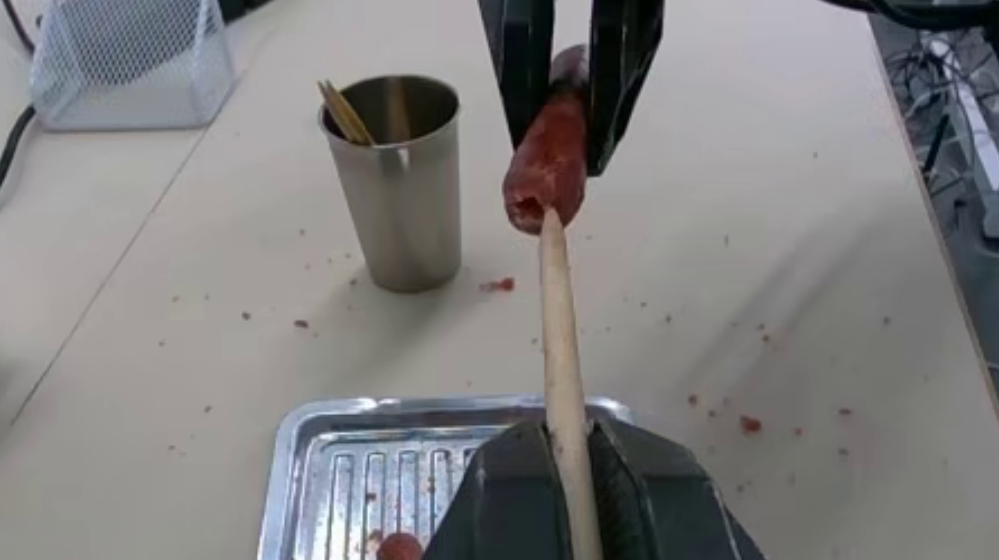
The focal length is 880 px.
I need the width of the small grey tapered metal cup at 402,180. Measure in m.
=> Maybe 0.050 meters.
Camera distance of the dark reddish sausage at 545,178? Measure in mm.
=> Somewhere near 163 millimeters.
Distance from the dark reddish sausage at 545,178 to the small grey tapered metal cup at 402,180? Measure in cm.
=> The distance is about 21.2 centimeters.
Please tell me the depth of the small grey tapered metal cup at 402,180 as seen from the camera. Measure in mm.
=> About 364 millimeters.
